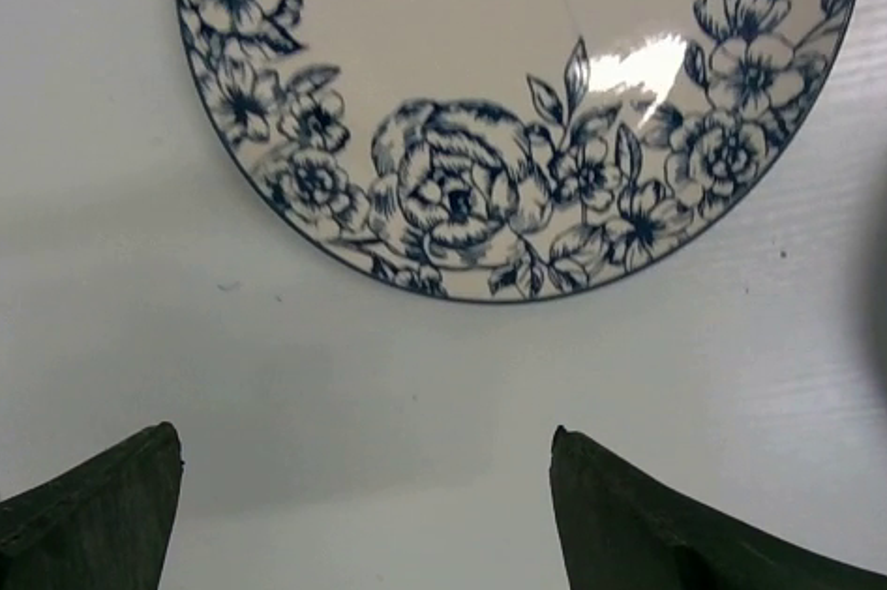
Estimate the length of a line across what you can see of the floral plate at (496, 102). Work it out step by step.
Real size ≈ 20.0 cm
Edge pixels: (205, 103), (811, 103)
Apparent size = 811 − 205 = 606 px
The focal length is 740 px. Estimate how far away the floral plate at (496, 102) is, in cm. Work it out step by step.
Depth = focal length × real size ÷ apparent size = 740 × 20.0 ÷ 606 = 24.4 cm
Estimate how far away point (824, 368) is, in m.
0.27
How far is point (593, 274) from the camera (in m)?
0.25
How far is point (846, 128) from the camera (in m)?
0.25
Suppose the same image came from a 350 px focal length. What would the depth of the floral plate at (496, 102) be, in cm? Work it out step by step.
Depth = focal length × real size ÷ apparent size = 350 × 20.0 ÷ 606 = 11.6 cm
